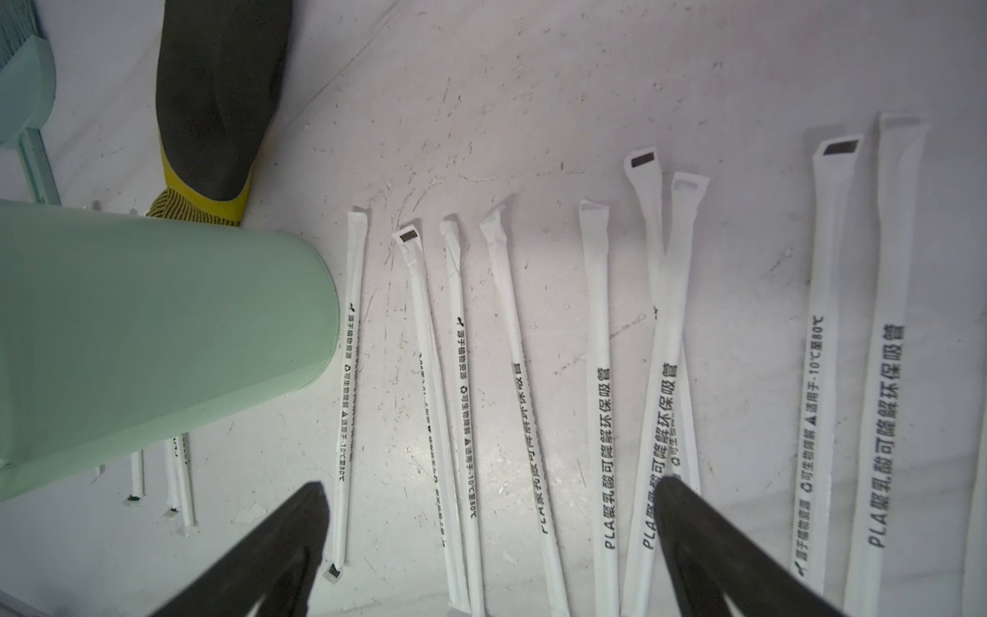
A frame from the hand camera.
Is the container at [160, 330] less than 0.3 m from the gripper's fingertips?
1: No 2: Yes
2
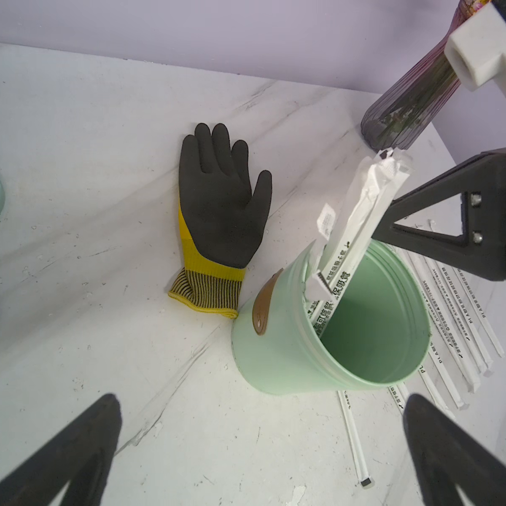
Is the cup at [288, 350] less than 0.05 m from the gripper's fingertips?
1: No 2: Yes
1
